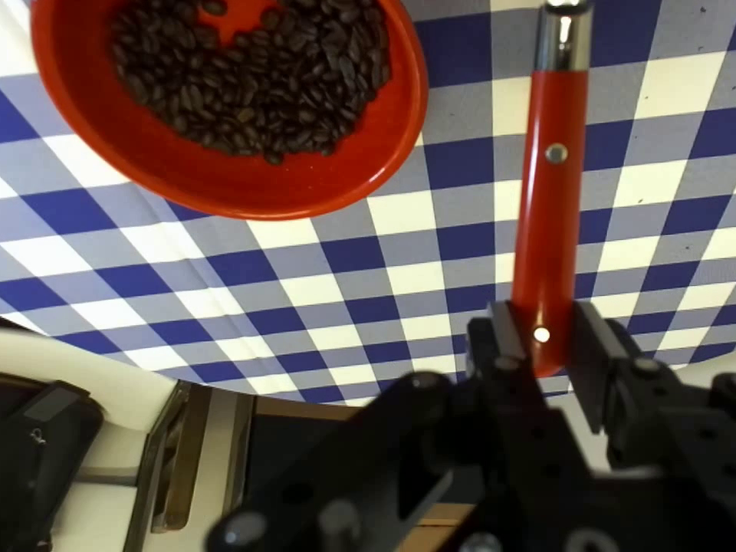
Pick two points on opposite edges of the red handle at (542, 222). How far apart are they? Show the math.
True span ≈ 1.6 cm
Opposite edges: (518, 220), (578, 225)
Span in pixels = √((578 − 518)² + (225 − 220)²) = 60 px
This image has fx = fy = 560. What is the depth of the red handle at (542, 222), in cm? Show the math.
Distance from the camera = focal length × true span / span in pixels = 560 × 1.6 / 60 = 14.9 cm
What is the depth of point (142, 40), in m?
0.26
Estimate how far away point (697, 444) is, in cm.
9.6
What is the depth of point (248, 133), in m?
0.30
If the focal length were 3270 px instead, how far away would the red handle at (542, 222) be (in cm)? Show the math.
Distance from the camera = focal length × true span / span in pixels = 3270 × 1.6 / 60 = 87.2 cm
